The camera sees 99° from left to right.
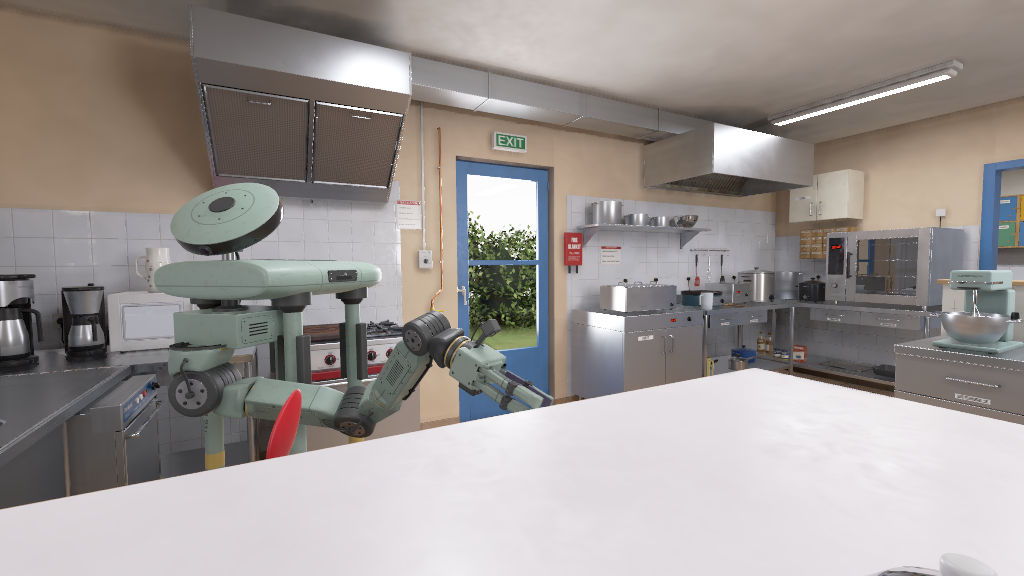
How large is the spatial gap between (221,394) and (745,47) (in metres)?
3.187

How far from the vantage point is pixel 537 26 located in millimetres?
2427

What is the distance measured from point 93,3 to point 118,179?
86.0cm

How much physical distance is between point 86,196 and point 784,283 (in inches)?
228.74

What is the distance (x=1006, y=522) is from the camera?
10.69 inches

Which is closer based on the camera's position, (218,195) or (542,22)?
(218,195)

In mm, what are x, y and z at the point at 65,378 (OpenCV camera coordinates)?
(-1747, 354, 1712)

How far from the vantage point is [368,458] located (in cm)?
36.8

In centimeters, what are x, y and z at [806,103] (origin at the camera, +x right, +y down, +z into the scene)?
(244.5, -153.2, 363.3)

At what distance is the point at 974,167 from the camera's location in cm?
376.3

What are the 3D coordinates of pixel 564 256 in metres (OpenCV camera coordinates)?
(0.460, -0.276, 3.833)

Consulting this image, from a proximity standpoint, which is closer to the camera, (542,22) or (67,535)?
(67,535)

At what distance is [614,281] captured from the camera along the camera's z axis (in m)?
4.135

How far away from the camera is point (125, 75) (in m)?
2.428

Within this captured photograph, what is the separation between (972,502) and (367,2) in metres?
2.676

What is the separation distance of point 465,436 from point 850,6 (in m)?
3.026

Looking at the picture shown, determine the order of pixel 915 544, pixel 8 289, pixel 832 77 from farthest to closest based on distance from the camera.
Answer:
pixel 832 77
pixel 8 289
pixel 915 544

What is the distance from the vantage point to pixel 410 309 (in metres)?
3.237

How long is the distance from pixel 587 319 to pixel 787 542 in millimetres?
3501

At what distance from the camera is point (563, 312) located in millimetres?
3883

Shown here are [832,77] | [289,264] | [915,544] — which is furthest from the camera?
[832,77]

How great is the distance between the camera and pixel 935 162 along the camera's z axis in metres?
3.984

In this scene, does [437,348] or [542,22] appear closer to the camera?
[437,348]
